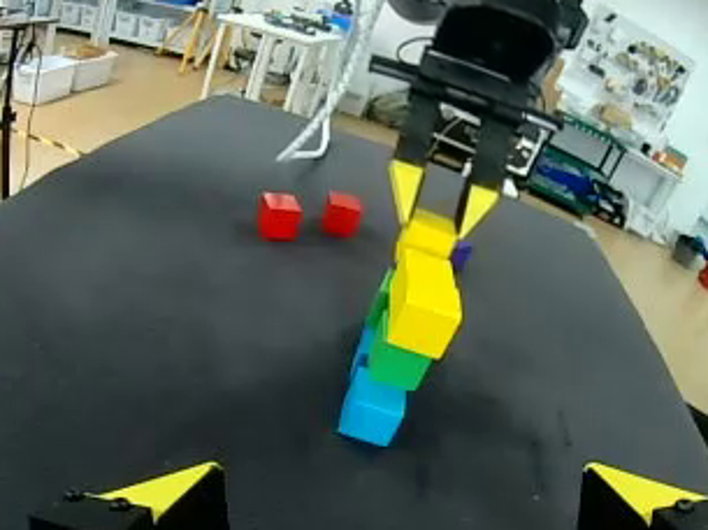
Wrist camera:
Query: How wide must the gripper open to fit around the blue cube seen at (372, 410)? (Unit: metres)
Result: 0.031 metres or so.
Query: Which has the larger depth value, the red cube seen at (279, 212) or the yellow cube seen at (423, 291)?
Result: I think the red cube.
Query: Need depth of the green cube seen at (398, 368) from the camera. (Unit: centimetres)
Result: The camera is 26.8 centimetres from the green cube seen at (398, 368).
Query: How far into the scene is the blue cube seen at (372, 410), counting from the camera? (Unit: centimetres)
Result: Around 26.1 centimetres.
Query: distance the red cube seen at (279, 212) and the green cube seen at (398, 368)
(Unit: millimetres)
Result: Looks like 208 millimetres.
